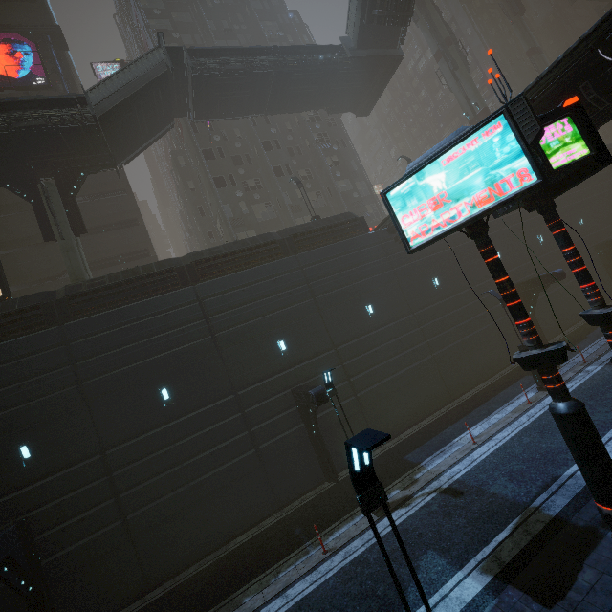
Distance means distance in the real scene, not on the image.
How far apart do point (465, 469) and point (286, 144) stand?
1319 inches

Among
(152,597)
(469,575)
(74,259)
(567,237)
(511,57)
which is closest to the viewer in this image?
(567,237)

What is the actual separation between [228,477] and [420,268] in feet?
55.1

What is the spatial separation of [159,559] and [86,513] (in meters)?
3.60

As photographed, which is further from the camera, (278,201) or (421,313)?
(278,201)

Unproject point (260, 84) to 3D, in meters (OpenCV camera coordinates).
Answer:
(-3.45, -16.83, 23.27)

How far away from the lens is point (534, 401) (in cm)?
1488

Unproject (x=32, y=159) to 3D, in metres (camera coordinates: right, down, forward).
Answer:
(-16.24, -8.73, 18.20)

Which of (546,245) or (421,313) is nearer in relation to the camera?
(421,313)

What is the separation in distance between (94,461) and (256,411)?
23.1 ft

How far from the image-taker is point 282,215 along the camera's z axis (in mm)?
30828

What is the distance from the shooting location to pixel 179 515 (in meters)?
13.6

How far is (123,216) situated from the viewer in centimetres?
2680

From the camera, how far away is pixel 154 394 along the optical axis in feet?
47.3

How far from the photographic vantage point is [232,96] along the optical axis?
23.2 metres

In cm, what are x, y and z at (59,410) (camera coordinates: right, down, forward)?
(-1049, 446, 1304)

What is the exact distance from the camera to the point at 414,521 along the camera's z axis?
10.3 meters

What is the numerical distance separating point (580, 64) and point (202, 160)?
26941 mm

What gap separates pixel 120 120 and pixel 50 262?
1244 cm

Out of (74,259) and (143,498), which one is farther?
(74,259)

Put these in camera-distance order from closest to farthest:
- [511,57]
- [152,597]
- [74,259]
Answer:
[152,597]
[74,259]
[511,57]

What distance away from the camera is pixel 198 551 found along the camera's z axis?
44.3ft

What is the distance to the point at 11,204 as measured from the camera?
23.9 metres
